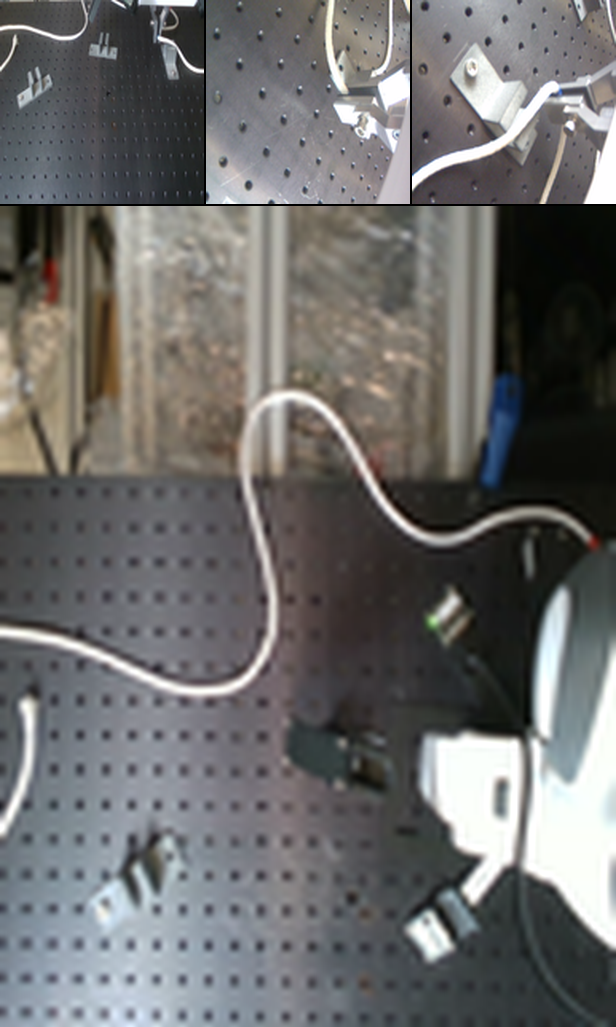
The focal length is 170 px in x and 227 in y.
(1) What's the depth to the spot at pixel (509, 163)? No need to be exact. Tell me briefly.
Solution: It's roughly 0.15 m from the lens.
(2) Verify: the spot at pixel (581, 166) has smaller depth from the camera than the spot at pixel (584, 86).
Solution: nope
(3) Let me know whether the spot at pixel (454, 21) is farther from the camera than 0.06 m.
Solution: yep
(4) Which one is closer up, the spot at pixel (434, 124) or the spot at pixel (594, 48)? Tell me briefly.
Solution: Looks like the spot at pixel (434, 124).
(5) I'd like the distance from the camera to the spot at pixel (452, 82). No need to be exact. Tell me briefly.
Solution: That's 0.11 m.
